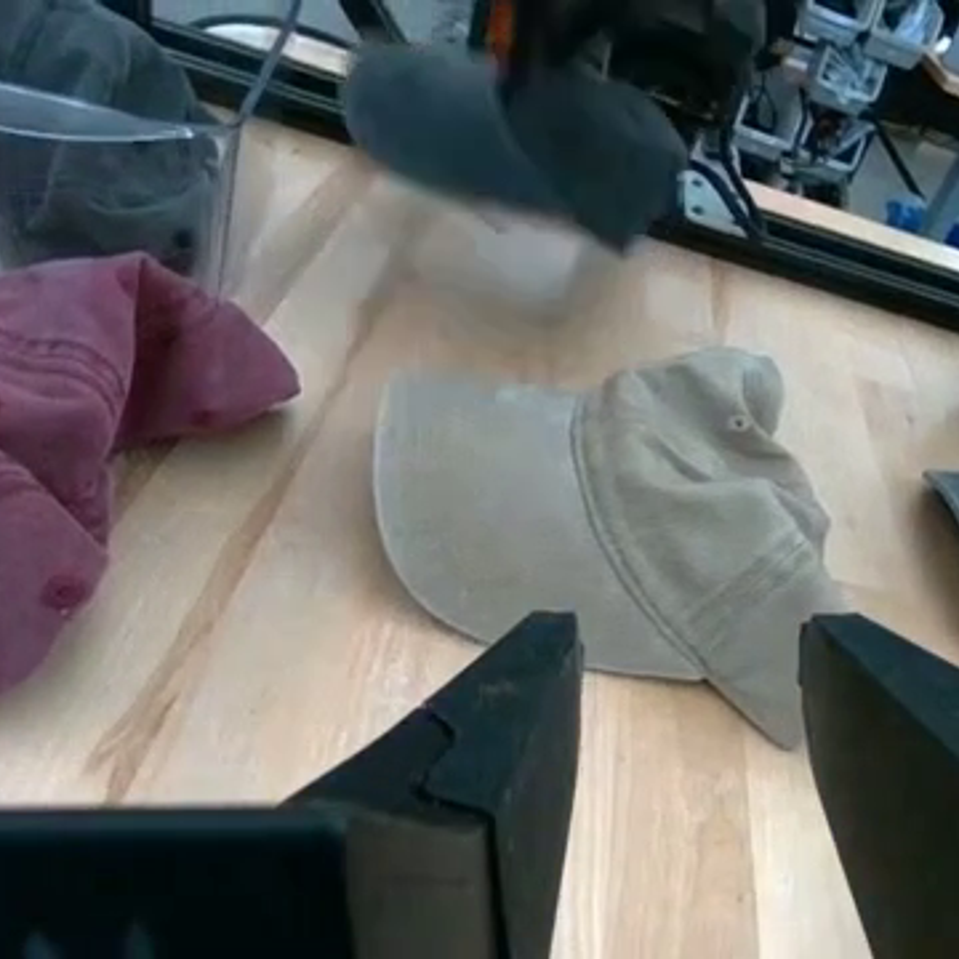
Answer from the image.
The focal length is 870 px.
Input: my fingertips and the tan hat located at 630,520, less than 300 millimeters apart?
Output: yes
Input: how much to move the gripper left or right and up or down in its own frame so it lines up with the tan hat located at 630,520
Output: 3 millimeters to the left, 67 millimeters down
